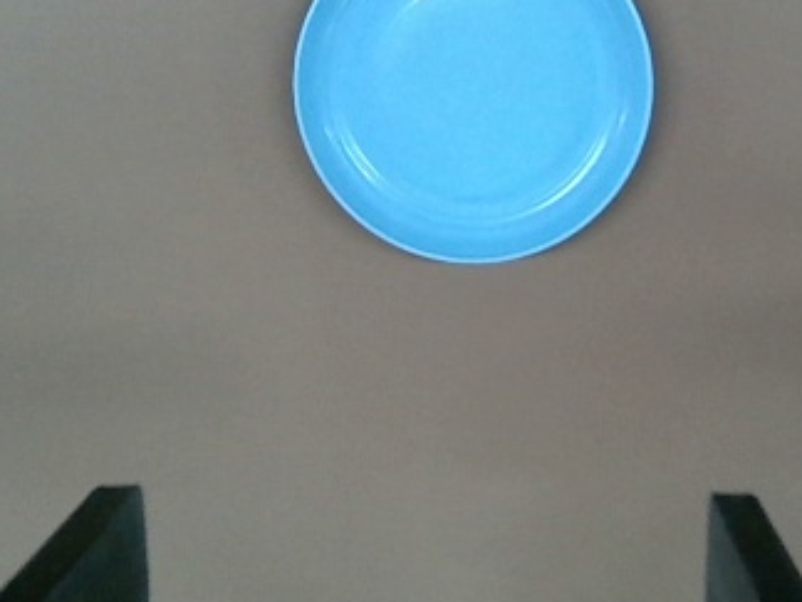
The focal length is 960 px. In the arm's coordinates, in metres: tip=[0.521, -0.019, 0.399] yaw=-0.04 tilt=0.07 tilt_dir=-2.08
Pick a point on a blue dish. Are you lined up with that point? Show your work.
Blue dish: at (474, 80)
Spot straight below the gripper: (495, 148)
Gap right in the image ≈ -0.012 m
Gap up in the image ≈ 0.040 m
Image right, in the arm's axes = (cos(yaw), sin(yaw)) = (cos(-0.04), sin(-0.04)) = (0.999, -0.040)
Image up, in the arm's axes = (-sin(yaw), cos(yaw)) = (0.040, 0.999)
Move = gap right · image right + gap up · image up = -0.012 · (0.999, -0.040) + 0.040 · (0.040, 0.999) = (-0.010, 0.040) m
Target = tip + move = (0.521, -0.019) + (-0.010, 0.040) = (0.511, 0.021) m
Distance to move = √((-0.010)² + 0.040²) = 0.041 m
Lined up (within 0.02 m)? 0.041 ≥ 0.02, so no
